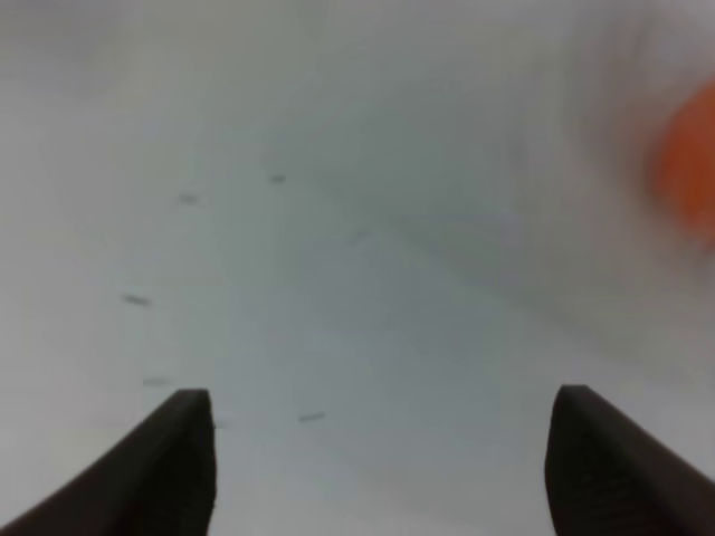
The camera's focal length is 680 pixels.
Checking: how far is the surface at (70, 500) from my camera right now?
0.085 meters
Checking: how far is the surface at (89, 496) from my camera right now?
0.087 meters
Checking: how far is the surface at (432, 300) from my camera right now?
0.205 meters
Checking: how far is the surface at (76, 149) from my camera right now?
0.169 meters
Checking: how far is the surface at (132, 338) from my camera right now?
0.176 meters
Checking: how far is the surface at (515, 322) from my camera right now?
0.217 meters
